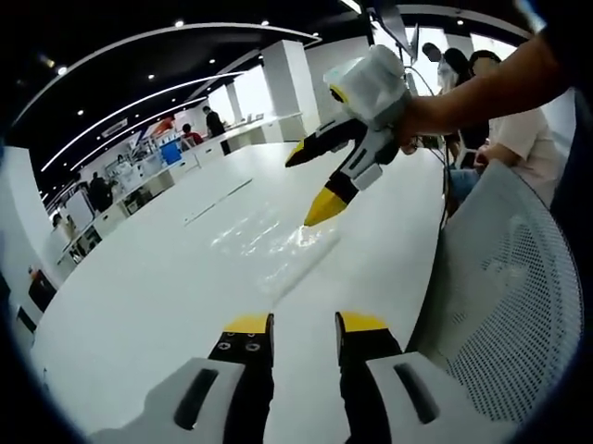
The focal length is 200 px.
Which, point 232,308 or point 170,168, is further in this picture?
point 170,168

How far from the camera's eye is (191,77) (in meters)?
3.911

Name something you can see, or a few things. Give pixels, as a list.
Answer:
- clear plastic zip bag [278,242]

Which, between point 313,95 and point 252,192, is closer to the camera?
point 252,192

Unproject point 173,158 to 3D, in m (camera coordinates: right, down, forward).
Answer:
(-1.623, -0.812, 2.013)

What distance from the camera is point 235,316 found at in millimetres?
241

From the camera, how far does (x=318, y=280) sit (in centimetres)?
26.9

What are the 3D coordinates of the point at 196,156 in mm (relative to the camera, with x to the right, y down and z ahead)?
(-1359, -855, 2191)

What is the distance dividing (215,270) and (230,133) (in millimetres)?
3425

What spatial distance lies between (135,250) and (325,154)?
76.6 centimetres

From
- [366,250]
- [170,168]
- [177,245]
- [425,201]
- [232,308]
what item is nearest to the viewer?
[232,308]

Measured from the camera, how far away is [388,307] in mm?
207

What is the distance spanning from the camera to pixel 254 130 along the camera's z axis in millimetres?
3178

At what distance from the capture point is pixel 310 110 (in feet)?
13.793

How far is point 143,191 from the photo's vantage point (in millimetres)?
3497

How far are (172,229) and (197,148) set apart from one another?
256.3cm

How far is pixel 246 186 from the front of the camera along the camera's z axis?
62.3cm

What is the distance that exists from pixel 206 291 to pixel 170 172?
7.632 feet
